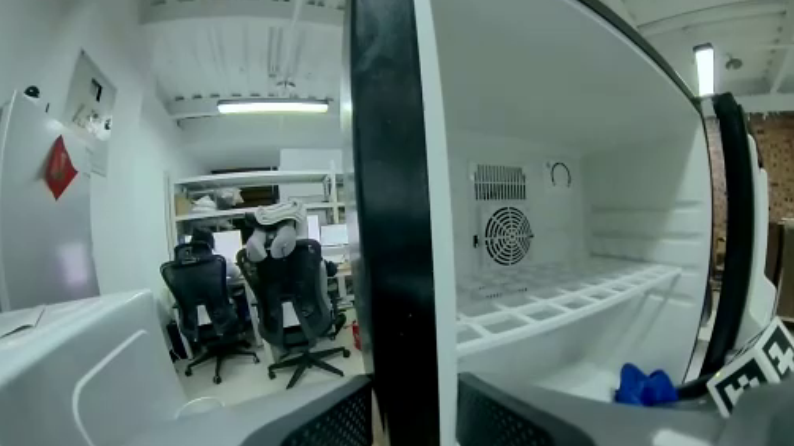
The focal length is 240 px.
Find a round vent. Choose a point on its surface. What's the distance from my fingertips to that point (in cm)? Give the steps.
Where the fingertips would meet: at (429, 365), depth ≈ 11.0 cm
Round vent: at (506, 230), depth ≈ 31.0 cm
Ahead = object depth − fingertip depth = 31.0 − 11.0 = 20.0 cm
Right of the fingertips ≈ 11.8 cm
Down from the fingertips ≈ -8.7 cm
Straight-line distance = √(ahead² + right² + down²) = √(20.0² + 11.8² + (-8.7)²) = 24.8 cm
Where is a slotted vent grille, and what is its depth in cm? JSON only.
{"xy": [495, 182], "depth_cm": 31.2}
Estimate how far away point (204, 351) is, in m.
1.71
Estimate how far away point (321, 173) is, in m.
2.89
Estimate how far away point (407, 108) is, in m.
0.07
